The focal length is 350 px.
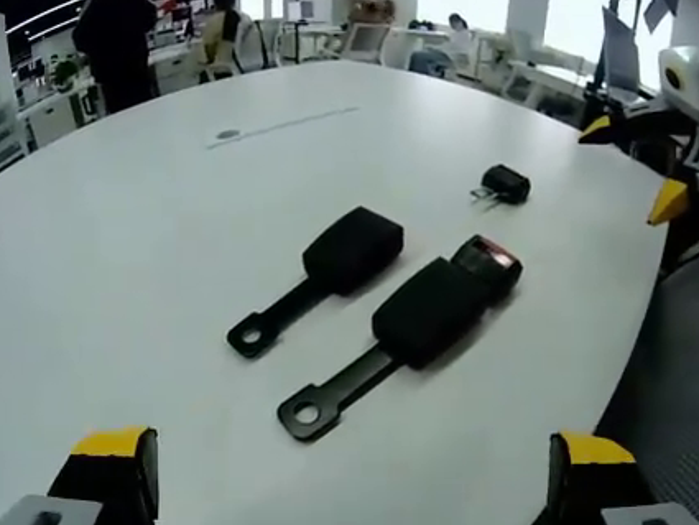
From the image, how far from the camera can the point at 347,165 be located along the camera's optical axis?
42.5cm

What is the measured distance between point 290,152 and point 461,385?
367 mm

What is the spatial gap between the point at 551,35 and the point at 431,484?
4252mm

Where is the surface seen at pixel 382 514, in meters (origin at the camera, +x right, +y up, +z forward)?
(0.018, -0.133, 0.149)

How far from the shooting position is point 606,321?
244mm

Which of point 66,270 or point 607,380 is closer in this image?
point 607,380

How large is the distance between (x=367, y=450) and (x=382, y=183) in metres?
0.29

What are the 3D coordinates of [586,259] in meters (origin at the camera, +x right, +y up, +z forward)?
(0.248, 0.004, 0.306)

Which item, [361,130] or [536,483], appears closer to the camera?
[536,483]

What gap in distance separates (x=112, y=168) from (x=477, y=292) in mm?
532

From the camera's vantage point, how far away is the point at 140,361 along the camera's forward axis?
21.1 centimetres

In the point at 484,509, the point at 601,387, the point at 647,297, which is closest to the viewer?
the point at 484,509

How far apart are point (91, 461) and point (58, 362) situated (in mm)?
220

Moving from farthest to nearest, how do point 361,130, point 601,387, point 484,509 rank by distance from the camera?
point 361,130
point 601,387
point 484,509

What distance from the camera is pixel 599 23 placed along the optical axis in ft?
7.50

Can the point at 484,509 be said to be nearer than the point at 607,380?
Yes

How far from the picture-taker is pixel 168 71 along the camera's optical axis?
222.2 cm

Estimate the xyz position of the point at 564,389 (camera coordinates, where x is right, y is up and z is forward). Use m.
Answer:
(0.152, -0.089, 0.201)

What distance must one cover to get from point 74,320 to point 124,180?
0.26 metres

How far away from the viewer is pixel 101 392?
0.617 ft

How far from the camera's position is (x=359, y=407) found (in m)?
0.20

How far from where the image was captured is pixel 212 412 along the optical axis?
0.19m

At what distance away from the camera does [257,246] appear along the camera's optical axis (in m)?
0.31
